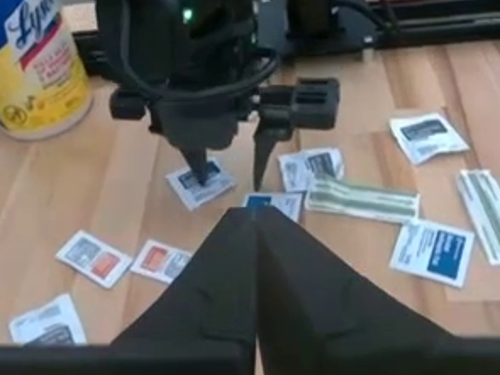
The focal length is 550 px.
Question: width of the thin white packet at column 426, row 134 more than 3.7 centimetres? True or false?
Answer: true

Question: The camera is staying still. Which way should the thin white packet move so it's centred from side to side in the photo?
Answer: left

